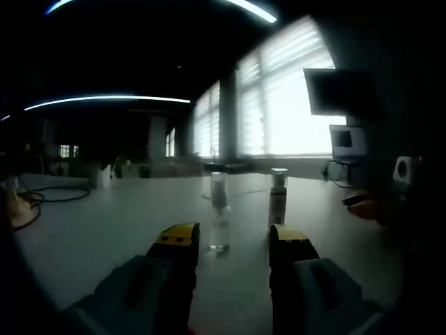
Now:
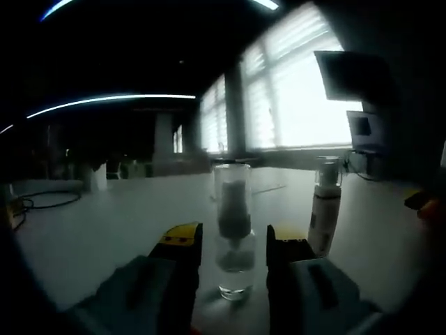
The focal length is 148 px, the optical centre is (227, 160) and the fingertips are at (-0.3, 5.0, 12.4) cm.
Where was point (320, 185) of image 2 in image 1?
[273, 186]
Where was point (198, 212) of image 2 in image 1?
[193, 214]
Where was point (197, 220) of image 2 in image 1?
[193, 221]
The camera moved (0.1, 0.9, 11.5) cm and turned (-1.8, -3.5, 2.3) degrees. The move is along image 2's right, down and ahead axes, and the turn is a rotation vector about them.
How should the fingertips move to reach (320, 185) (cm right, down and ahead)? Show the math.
In image 1: (273, 186)
Lens distortion: too large to triangulate
Estimated depth ≈ 13.2 cm
Right of the camera ≈ 9.8 cm
Down from the camera ≈ 2.6 cm
From the fingertips = (right, down, depth) - fingertips = (9.8, 2.6, 13.2) - (-0.3, 5.0, 12.4) = (10.1, -2.4, 0.8) cm
Would closing now pinch that exact spot? no
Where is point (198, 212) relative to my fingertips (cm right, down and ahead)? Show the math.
In image 1: (193, 214)
Lens distortion: too large to triangulate
Estimated depth ≈ 32.3 cm
Right of the camera ≈ -6.6 cm
Down from the camera ≈ 11.9 cm
From the fingertips = (right, down, depth) - fingertips = (-6.6, 11.9, 32.3) - (-0.3, 5.0, 12.4) = (-6.3, 6.9, 19.9) cm
Would closing now pinch that exact spot? no
